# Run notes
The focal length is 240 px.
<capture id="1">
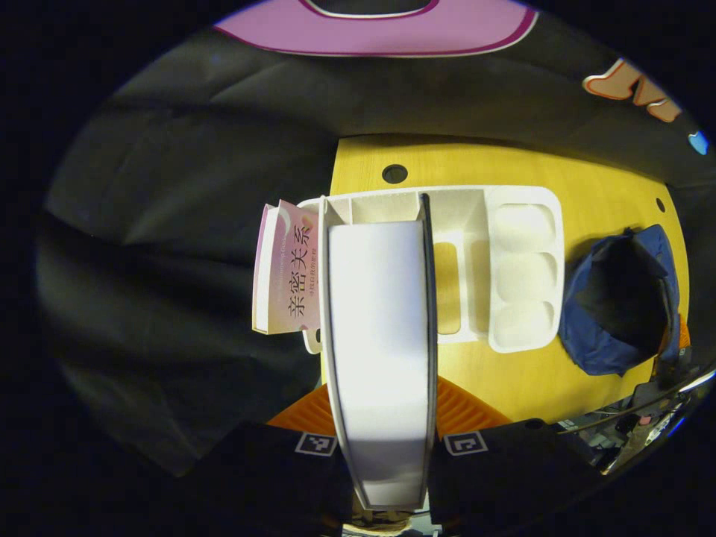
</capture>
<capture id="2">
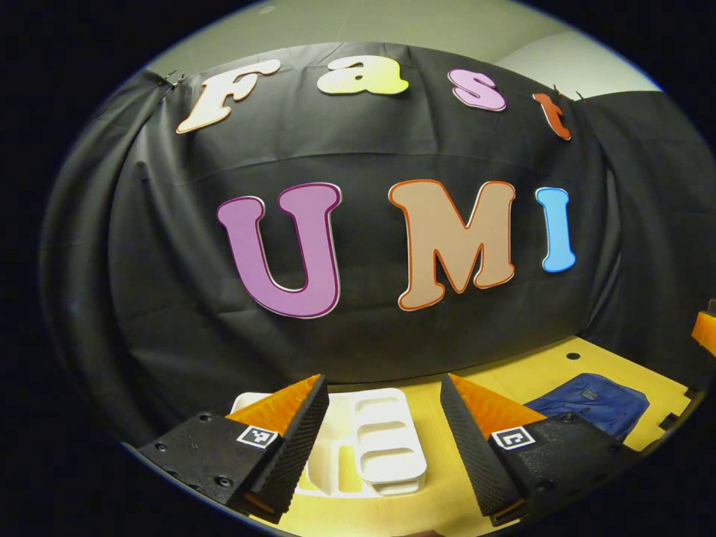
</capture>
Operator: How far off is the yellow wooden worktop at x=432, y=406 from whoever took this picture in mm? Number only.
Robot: 519
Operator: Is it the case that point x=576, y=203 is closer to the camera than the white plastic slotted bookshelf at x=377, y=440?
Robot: no
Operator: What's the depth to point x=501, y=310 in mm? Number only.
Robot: 533
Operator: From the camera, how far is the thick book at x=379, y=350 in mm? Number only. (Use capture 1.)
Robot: 70
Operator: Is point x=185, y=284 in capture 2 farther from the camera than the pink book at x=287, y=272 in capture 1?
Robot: yes
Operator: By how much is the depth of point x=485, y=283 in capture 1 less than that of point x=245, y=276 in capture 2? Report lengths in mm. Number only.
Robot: 206
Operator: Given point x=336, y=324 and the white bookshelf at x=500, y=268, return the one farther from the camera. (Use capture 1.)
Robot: white bookshelf at x=500, y=268
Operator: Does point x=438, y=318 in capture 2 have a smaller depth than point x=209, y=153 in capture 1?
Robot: no
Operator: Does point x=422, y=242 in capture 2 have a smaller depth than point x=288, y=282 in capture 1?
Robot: no
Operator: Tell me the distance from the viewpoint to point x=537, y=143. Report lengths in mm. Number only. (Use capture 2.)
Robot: 416
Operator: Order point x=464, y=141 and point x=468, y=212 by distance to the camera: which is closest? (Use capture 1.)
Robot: point x=468, y=212
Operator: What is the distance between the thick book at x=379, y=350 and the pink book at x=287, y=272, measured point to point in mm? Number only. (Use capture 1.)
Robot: 199
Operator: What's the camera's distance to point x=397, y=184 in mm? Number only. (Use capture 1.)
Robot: 482
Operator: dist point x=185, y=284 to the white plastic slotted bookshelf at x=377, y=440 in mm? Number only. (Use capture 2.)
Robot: 555
